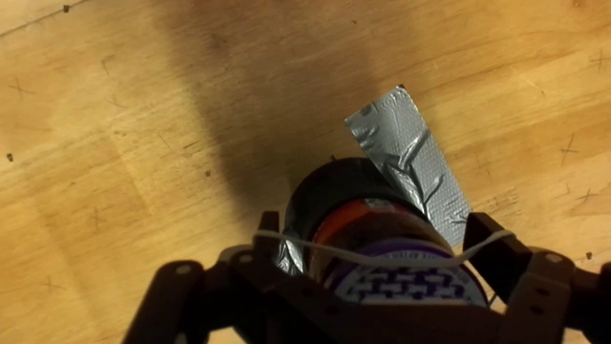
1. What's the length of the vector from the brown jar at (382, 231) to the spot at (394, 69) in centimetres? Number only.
13.6
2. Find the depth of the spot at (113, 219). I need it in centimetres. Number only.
26.4
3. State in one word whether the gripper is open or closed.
Open
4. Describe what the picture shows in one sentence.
A dark robot gripper with a pale band across it is positioned around a jar-like object with a purple-rimmed, patterned top, on a light wooden surface with silver tape stuck to it.
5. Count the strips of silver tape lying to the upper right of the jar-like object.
There is one strip of silver tape there.
